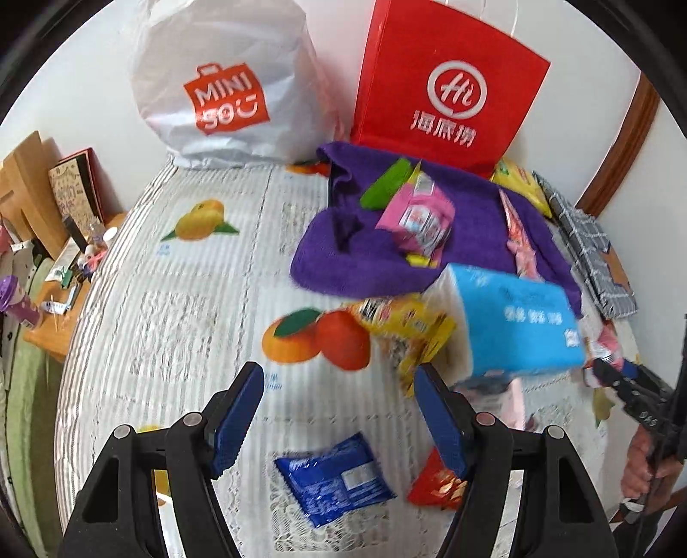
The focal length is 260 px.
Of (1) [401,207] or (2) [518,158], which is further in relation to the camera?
(2) [518,158]

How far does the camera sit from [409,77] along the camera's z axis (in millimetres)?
228

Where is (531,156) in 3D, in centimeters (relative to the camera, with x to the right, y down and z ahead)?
(43.0, -31.5, 40.6)

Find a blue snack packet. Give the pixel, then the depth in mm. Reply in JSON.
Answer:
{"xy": [333, 479], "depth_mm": 132}

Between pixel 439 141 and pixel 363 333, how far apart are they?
29.1 centimetres

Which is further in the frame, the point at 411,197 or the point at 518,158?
the point at 518,158

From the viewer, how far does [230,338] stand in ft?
0.613

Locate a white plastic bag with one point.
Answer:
(223,82)

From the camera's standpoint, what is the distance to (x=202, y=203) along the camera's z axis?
0.853ft

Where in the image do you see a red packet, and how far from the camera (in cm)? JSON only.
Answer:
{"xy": [436, 483], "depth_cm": 13.6}

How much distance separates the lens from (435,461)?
0.489 ft

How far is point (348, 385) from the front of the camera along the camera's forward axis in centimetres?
18.3

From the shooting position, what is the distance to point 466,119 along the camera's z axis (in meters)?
0.266

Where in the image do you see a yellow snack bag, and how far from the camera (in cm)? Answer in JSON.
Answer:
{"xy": [402, 326], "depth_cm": 16.8}

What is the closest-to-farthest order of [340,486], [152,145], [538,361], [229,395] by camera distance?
[229,395], [340,486], [538,361], [152,145]

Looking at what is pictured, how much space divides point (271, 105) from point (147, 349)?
27.1cm

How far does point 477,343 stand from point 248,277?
0.185 metres

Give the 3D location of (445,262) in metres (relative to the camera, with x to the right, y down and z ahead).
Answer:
(0.112, -0.037, 0.259)

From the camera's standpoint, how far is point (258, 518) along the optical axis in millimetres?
118

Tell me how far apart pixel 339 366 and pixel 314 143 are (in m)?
0.275

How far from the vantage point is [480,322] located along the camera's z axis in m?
0.158
